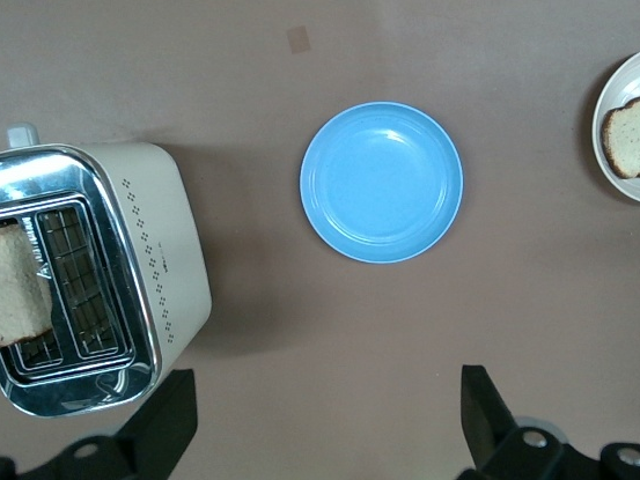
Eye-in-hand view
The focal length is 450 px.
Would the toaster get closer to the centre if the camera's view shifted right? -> no
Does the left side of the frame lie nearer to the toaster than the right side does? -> yes
